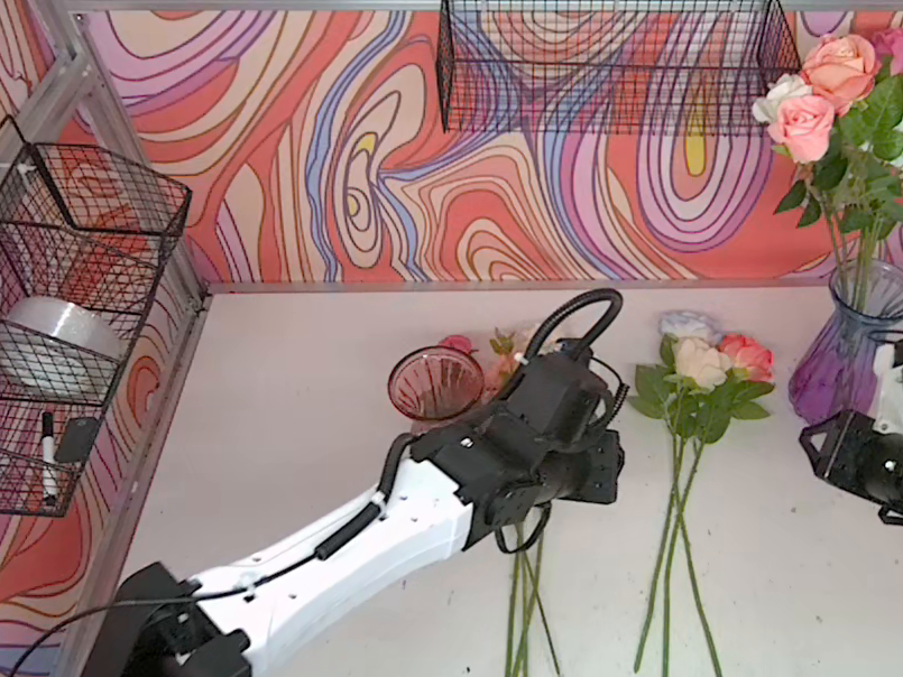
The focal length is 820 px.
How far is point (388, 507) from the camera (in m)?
0.536
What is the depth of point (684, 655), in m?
0.883
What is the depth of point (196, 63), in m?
0.998
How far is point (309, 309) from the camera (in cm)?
126.4
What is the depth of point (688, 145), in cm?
111.0
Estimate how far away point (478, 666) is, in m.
0.874
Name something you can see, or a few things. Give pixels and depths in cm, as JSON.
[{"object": "salmon pink rose stem", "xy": [840, 68], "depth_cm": 77.9}, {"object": "hot pink rose stem", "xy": [901, 50], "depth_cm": 88.1}, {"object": "silver tape roll", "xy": [47, 326], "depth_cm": 74.9}]
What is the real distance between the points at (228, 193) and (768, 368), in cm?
78.1
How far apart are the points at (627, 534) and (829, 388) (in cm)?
31.1
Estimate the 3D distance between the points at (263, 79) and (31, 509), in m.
0.581
